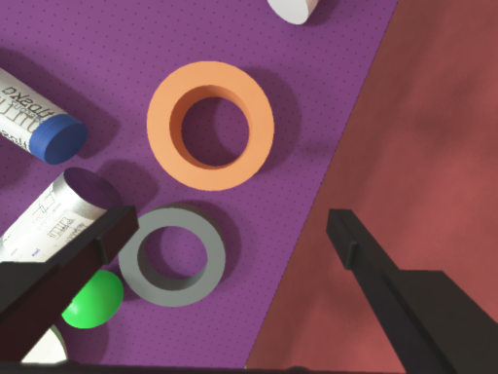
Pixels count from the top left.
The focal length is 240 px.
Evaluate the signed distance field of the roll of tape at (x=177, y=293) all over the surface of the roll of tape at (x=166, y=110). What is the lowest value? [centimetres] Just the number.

3.1

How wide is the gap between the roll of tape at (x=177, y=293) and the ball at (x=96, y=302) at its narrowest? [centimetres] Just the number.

0.8

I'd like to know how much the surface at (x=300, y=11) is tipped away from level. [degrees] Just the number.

90

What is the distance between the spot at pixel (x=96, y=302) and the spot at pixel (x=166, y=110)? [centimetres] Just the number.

20.0

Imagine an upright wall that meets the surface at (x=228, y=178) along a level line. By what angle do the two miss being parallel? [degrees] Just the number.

90

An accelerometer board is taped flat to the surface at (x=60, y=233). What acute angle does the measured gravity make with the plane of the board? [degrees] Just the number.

64

